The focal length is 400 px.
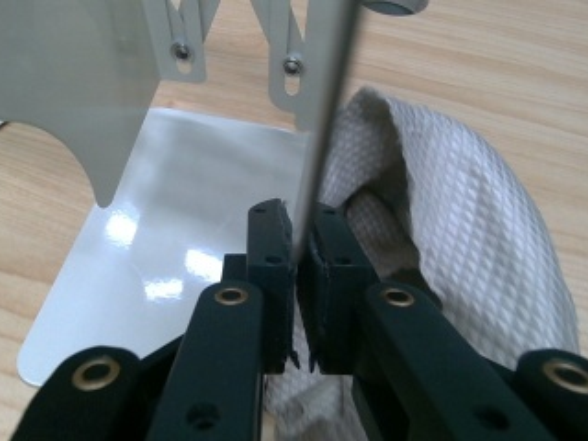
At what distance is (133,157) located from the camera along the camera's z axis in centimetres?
18.5

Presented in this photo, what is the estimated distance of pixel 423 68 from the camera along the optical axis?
237mm

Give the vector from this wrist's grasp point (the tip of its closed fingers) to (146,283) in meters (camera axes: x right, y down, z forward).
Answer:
(-0.056, 0.018, 0.039)

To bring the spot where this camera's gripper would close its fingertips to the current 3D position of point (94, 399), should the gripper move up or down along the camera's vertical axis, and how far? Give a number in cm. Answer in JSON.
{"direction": "down", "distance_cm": 1.7}

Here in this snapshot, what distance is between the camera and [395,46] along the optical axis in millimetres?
247

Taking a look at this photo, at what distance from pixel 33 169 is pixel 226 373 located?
172 mm

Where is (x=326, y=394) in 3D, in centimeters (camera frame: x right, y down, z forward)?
(0.9, 5.1, 11.8)

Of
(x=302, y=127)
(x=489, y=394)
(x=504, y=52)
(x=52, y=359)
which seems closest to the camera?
(x=489, y=394)

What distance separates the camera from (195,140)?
193 mm

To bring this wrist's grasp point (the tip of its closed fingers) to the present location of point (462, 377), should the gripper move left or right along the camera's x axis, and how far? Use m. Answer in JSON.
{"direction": "right", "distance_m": 0.024}

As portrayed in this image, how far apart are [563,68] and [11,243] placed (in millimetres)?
305

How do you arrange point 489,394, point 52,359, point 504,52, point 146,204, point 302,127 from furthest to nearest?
point 504,52 > point 302,127 > point 146,204 > point 52,359 > point 489,394

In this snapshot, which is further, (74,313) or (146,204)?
(146,204)

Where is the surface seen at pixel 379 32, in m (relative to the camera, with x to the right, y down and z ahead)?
(0.053, -0.118, 0.255)

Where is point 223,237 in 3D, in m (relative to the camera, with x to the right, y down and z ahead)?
(-0.030, 0.007, 0.166)

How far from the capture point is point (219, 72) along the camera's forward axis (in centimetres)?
22.3

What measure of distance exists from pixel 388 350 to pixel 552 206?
16.4 cm

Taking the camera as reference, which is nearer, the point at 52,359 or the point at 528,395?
the point at 528,395

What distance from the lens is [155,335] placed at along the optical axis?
14.1cm

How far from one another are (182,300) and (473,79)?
0.659 feet

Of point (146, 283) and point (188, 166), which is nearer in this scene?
point (146, 283)

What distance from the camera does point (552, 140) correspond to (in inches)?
8.39

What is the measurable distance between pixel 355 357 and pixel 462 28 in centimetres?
25.4

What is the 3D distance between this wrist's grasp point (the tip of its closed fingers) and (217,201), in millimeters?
72

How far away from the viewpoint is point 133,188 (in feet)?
0.573

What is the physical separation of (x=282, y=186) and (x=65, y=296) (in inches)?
3.96

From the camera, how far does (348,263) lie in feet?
0.259
